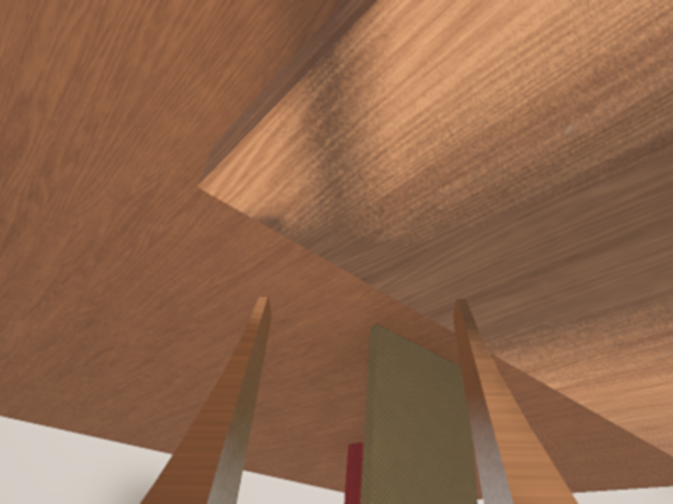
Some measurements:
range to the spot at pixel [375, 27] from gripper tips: 83 millimeters
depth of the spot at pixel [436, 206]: 185 millimeters
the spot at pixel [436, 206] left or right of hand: right
